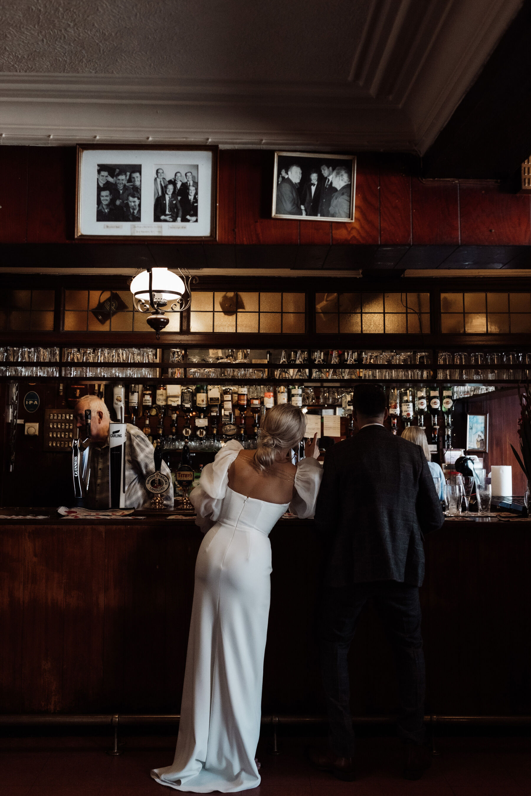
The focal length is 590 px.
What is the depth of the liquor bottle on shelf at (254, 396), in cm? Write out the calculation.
Endpoints: (257, 385), (258, 410)
Actual size ~ 25.1 cm
Size in the image = sqrt((258 - 257)**2 + (410 - 385)**2) = 25 px
Distance = focal length * actual size / size in the image = 590 * 25.1 / 25 = 592.4 cm
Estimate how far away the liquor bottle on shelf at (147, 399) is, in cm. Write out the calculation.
Endpoints: (147, 385), (147, 413)
Actual size ~ 27.7 cm
Size in the image = 413 - 385 = 28 px
Distance = focal length * actual size / size in the image = 590 * 27.7 / 28 = 583.7 cm
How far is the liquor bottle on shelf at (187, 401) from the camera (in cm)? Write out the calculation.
Endpoints: (187, 386), (187, 413)
Actual size ~ 27.5 cm
Size in the image = 413 - 386 = 27 px
Distance = focal length * actual size / size in the image = 590 * 27.5 / 27 = 600.9 cm
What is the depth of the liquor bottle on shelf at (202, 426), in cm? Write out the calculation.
Endpoints: (201, 413), (203, 440)
Actual size ~ 26.7 cm
Size in the image = sqrt((203 - 201)**2 + (440 - 413)**2) = 27 px
Distance = focal length * actual size / size in the image = 590 * 26.7 / 27 = 583.4 cm
